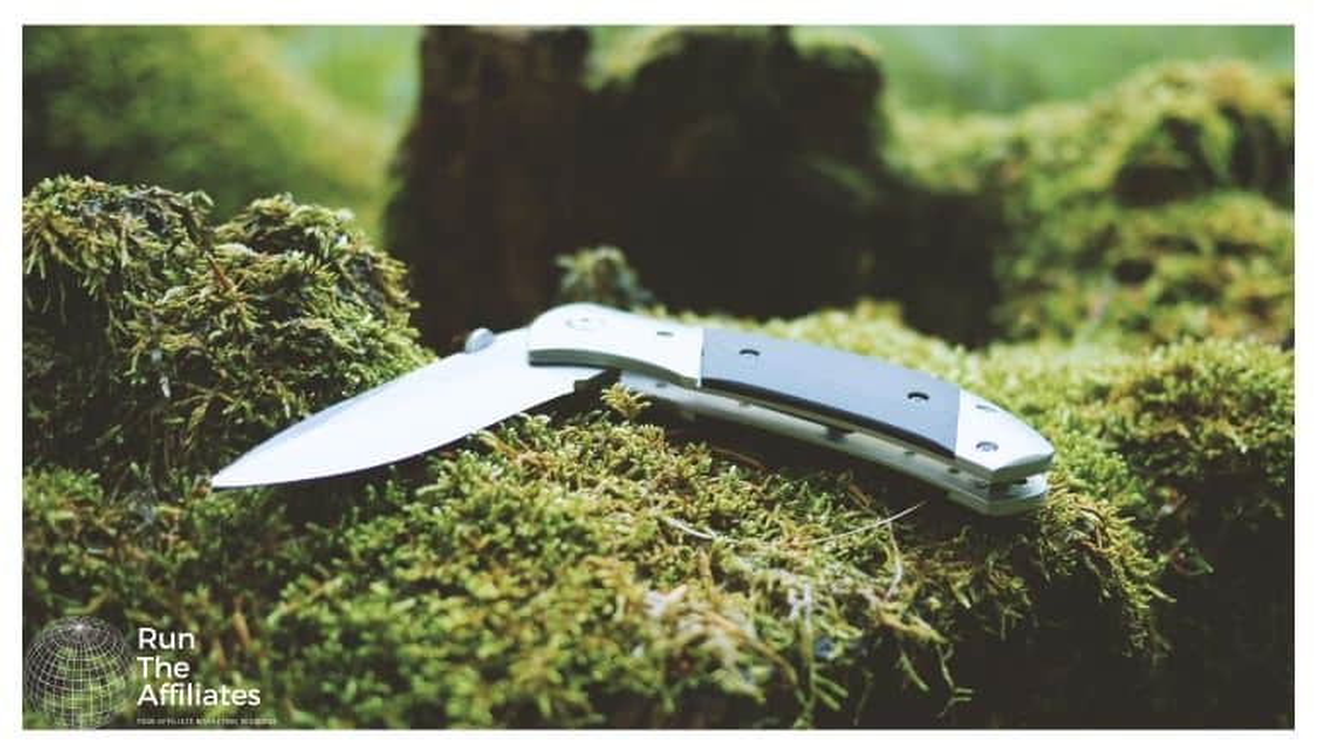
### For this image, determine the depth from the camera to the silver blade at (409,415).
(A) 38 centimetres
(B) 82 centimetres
A

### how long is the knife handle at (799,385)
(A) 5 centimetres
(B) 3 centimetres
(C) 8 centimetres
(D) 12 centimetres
D

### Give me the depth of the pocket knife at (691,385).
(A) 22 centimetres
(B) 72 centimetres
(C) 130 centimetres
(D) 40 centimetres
D

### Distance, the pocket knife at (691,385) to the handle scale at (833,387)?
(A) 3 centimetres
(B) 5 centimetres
A

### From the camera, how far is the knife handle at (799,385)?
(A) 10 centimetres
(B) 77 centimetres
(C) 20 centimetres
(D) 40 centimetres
D

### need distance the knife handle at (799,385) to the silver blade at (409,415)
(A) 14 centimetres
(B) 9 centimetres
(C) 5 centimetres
B

